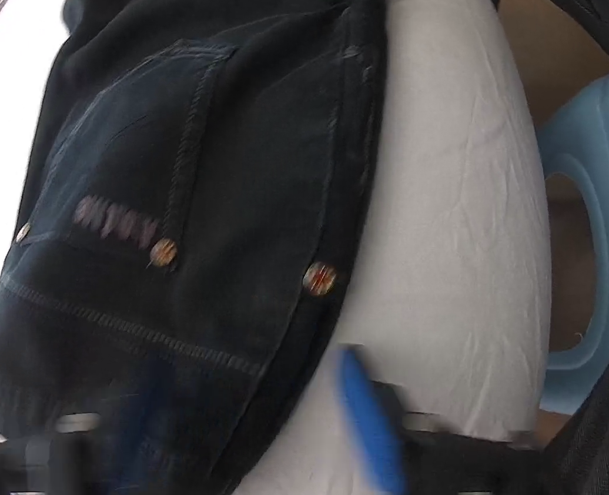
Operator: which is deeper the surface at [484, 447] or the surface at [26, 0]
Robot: surface at [26, 0]
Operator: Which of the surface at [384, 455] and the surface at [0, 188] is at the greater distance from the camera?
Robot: surface at [0, 188]
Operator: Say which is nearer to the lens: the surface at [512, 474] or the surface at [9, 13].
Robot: surface at [512, 474]
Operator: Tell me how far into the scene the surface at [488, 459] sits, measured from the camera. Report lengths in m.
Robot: 0.062
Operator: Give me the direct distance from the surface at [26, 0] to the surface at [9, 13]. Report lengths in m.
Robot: 0.121
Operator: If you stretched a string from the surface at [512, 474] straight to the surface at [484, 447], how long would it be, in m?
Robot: 0.010
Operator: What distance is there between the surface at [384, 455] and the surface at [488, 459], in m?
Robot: 0.024
